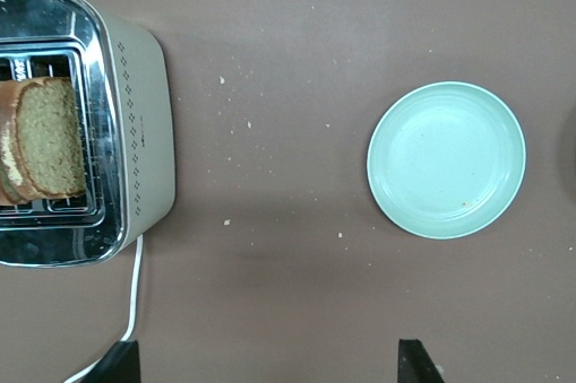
Q: Edge to edge, how wide is the plate near (446,155) in m? Roughly is fine. Just the number.
A: 0.20
Q: Let me know the depth of the plate near (446,155). (in m) Roughly is fine. Just the number.
A: 0.56
Q: Could you tell me how far apart the toaster near (20,32) and the plate near (446,155) really are in m? Roughly is fine. Just the number.
A: 0.48
Q: How far away from the viewer does the bread slice near (36,113) sit in m? Roughly is fine. Just the number.
A: 0.36
